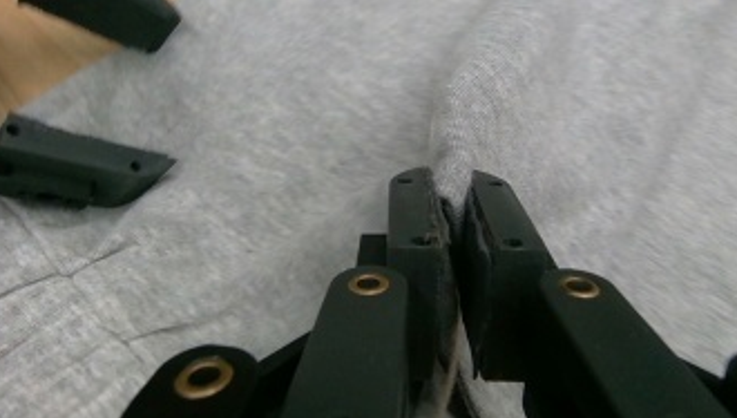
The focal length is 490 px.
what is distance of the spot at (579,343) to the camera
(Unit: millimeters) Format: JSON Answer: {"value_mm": 59}
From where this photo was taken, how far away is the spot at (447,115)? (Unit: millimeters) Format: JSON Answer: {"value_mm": 136}
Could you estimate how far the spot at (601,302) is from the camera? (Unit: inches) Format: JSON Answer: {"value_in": 2.6}
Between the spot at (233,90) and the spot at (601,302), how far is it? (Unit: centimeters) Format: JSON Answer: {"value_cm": 13.8}
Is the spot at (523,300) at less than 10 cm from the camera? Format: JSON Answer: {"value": true}
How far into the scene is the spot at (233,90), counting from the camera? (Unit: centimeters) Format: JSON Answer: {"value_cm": 16.7}
